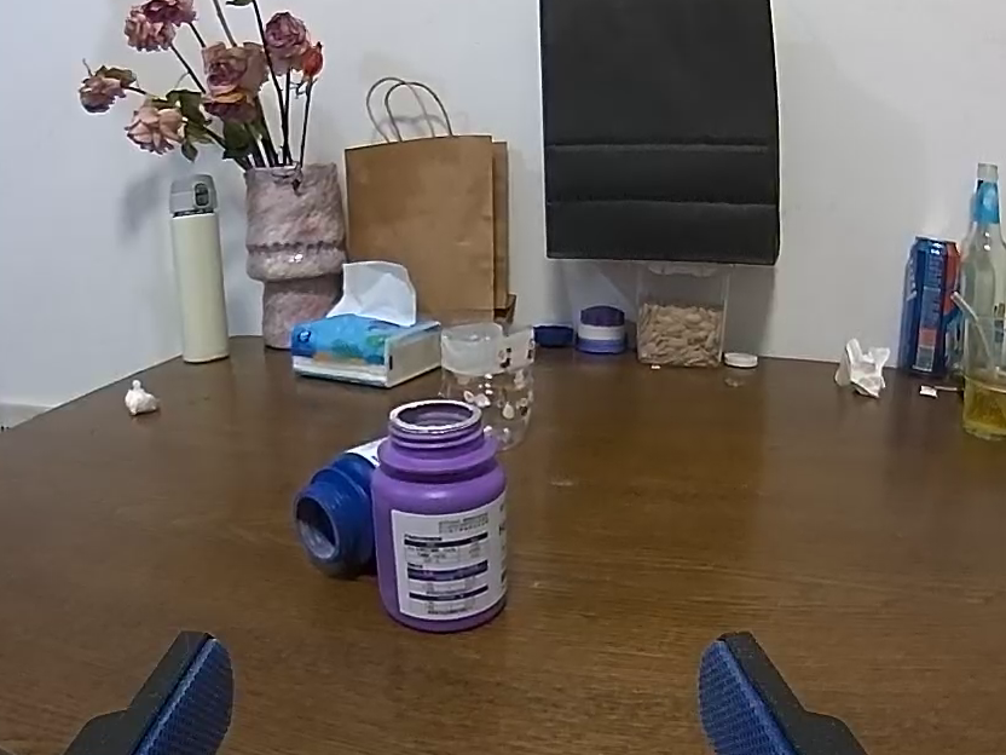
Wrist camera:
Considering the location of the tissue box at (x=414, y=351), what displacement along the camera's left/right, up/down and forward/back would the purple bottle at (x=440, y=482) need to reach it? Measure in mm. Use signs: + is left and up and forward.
(43, 106, 441)

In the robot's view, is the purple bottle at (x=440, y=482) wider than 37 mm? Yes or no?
yes

